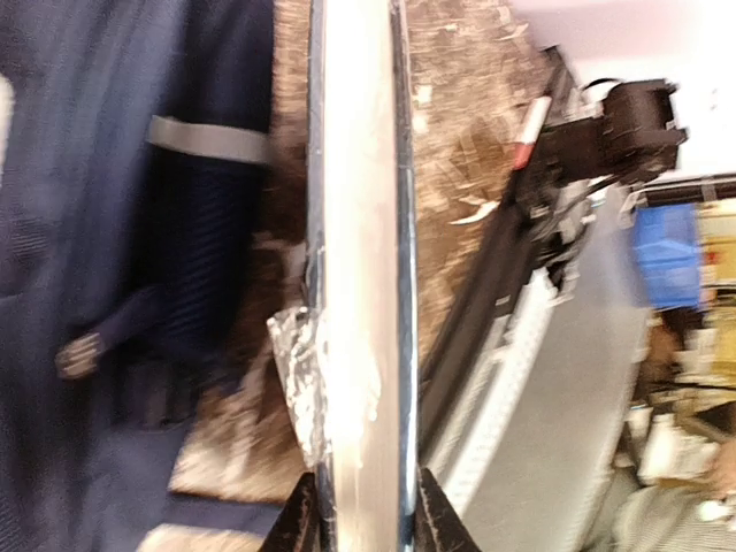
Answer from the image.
The distance between the lens and the surface at (534, 299) is 13.7 inches.
Of the surface at (605, 74) and the surface at (290, 81), the more distant from the viewpoint is the surface at (605, 74).
The camera is separated from the surface at (599, 451) by 19.3 inches.
From the look of it, the surface at (377, 77) is 2.7 inches from the camera.
The actual distance between the surface at (534, 299) and the surface at (244, 451) is close to 11.3 inches.
The estimated depth of the surface at (244, 451) from the camera is 7.3 inches.
